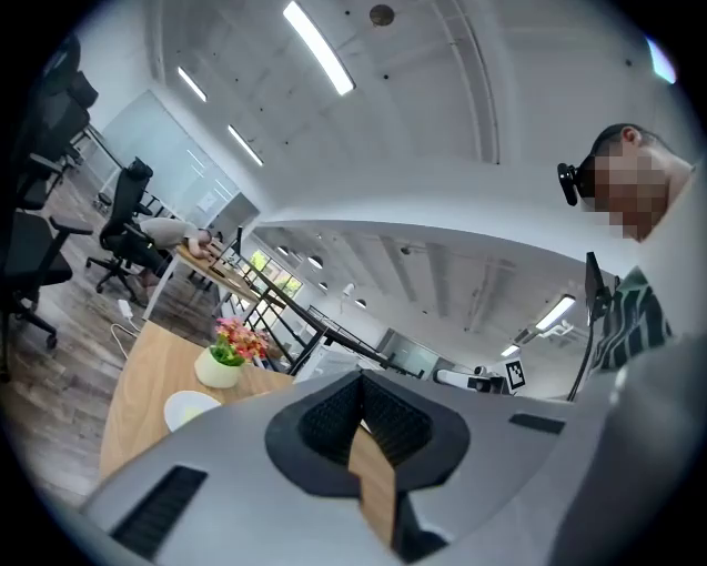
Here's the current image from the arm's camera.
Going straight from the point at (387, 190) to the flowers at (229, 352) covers 2.34 meters.
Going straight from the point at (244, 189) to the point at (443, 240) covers 5.09 meters.
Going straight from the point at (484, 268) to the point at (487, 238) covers 2.30 meters.
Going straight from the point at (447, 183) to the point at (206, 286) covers 4.27 meters.
